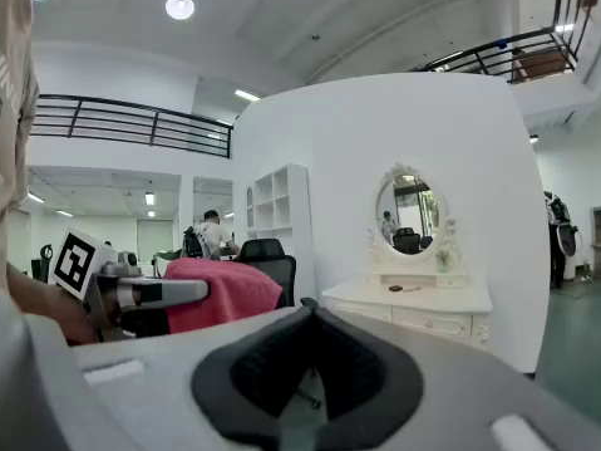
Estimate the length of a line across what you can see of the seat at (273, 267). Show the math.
True span ≈ 55.2 cm
Endpoints: (249, 240), (293, 291)
Apparent span = √((293 − 249)² + (291 − 240)²) = 67 px
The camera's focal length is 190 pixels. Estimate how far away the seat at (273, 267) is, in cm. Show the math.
Depth = focal length × true span ÷ apparent span = 190 × 55.2 ÷ 67 = 156.5 cm
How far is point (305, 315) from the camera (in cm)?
10.2
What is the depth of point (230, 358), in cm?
5.4
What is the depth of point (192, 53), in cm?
310.9
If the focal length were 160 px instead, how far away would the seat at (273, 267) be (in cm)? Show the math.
Depth = focal length × true span ÷ apparent span = 160 × 55.2 ÷ 67 = 131.8 cm
